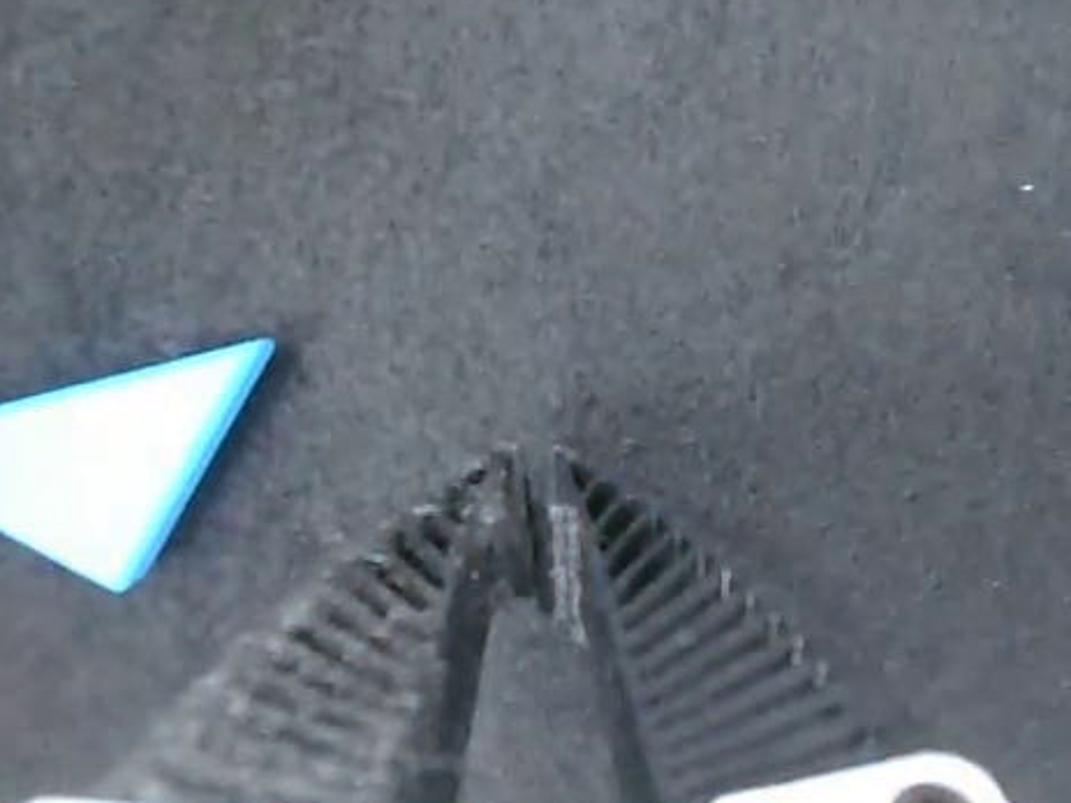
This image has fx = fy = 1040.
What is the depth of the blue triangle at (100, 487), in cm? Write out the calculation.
Actual size ≈ 2.5 cm
Edge pixels: (75, 384), (126, 588)
Size in pixels = √((126 − 75)² + (588 − 384)²) = 210 px
Distance = focal length × actual size / size in pixels = 1040 × 2.5 / 210 = 12.4 cm
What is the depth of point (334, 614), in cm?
9.7
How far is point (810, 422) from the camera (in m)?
0.13
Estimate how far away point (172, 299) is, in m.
0.13
